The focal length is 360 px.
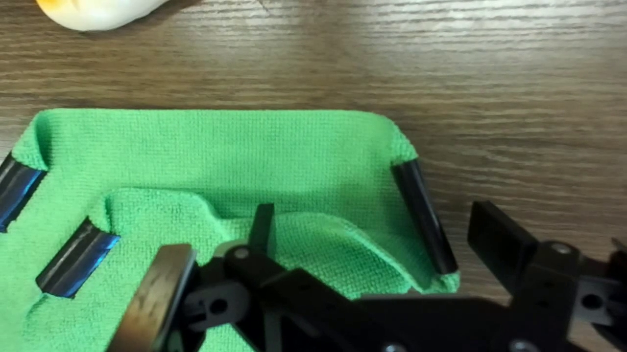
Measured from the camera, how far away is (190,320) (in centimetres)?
10.6

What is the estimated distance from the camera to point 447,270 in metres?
0.162

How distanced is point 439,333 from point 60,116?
0.196m

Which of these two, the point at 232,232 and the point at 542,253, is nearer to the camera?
the point at 542,253

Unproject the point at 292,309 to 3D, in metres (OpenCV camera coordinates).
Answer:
(-0.005, 0.031, 0.083)

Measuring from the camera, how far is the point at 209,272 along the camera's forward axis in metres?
0.112

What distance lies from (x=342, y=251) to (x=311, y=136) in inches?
2.25

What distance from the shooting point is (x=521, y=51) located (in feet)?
0.539

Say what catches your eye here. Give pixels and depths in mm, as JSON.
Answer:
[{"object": "black strip", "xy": [425, 215], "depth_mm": 161}]

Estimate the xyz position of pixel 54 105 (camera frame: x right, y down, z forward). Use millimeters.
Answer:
(-137, -38, 190)

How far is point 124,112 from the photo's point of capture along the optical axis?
0.589 feet

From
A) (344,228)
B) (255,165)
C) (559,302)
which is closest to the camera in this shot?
(559,302)

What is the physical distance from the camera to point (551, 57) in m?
0.164

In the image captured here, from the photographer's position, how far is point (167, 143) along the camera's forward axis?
181mm

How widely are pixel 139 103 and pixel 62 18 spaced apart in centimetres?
4.8

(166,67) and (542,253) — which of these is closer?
(542,253)

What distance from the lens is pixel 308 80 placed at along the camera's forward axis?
17.5 centimetres

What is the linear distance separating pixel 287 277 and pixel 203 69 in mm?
126
